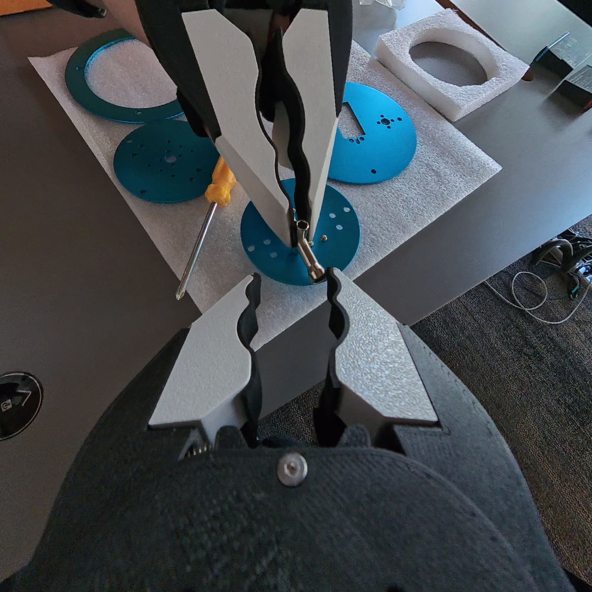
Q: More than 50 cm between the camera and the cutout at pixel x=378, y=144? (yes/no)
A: No
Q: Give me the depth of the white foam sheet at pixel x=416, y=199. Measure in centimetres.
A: 20.3 cm
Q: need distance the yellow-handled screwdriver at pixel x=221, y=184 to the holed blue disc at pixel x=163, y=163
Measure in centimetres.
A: 5.6 cm
